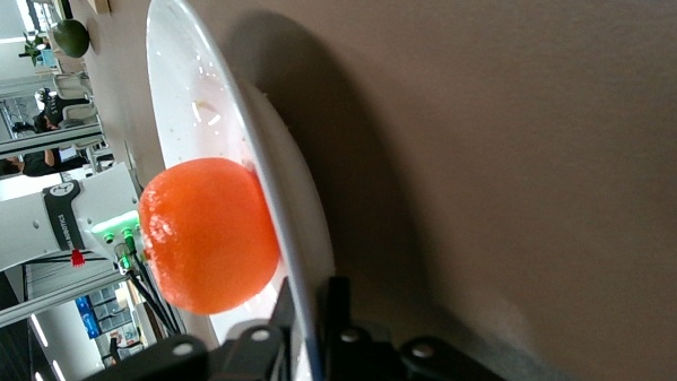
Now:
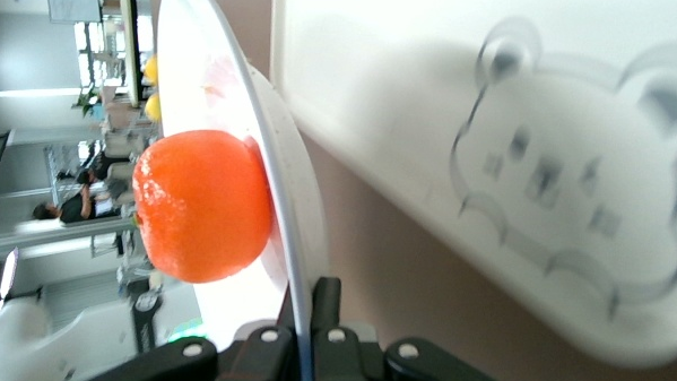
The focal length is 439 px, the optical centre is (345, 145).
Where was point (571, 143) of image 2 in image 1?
out of view
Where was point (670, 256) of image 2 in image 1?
out of view
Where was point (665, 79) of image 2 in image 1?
out of view
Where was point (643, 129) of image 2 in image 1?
out of view
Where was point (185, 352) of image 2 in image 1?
on the gripper
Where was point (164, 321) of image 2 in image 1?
[86, 207]
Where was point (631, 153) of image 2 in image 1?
out of view
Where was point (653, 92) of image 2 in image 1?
out of view
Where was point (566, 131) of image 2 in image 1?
out of view
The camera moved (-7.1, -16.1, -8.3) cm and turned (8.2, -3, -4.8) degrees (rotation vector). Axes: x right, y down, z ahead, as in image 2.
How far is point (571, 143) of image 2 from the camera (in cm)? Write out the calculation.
Match in image 1: out of view, so can't triangulate
Estimated depth ≈ 16.4 cm
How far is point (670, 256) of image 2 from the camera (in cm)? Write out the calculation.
Match in image 1: out of view, so can't triangulate
Estimated depth ≈ 13.9 cm
